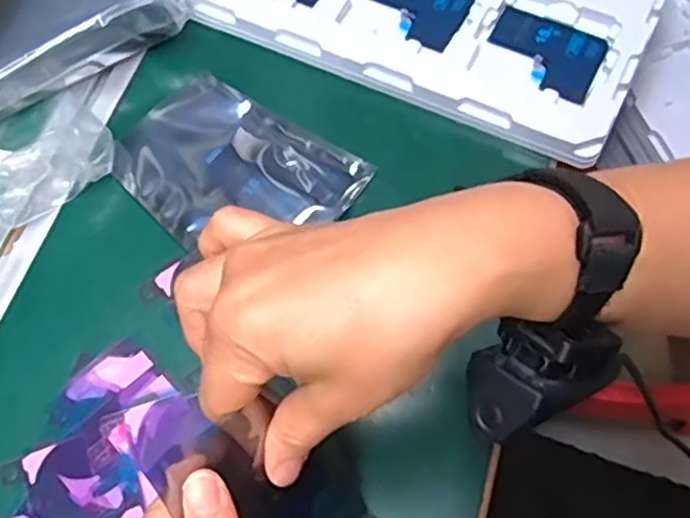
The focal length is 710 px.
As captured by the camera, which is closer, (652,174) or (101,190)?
(652,174)

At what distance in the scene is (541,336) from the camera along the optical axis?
271 millimetres

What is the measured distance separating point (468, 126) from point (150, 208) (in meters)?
0.21

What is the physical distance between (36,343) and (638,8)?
18.04 inches

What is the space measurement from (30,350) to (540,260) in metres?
0.31

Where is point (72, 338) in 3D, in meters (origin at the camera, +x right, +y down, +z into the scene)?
(-0.162, 0.047, 0.414)

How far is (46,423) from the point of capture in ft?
1.27

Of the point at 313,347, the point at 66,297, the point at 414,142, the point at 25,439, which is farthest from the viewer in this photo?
the point at 414,142

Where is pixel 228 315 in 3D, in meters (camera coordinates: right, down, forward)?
(-0.039, 0.019, 0.231)

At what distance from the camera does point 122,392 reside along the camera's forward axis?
0.39 m

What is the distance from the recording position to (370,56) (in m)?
0.49

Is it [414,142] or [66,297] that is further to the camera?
[414,142]

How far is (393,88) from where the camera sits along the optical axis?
48.5 cm

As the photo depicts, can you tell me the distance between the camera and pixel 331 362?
0.761 ft

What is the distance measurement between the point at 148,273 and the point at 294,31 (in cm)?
20.0

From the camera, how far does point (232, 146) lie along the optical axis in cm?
46.4

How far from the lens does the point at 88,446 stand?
37.8 cm

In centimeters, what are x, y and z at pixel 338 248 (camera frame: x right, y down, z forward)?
(-0.2, -0.4, 24.1)

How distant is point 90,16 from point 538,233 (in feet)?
1.19

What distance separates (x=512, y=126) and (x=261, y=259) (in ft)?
0.89

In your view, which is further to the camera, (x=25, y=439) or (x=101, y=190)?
(x=101, y=190)

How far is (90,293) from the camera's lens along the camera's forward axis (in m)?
0.43

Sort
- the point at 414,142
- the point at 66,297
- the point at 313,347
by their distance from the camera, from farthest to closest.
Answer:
the point at 414,142 → the point at 66,297 → the point at 313,347
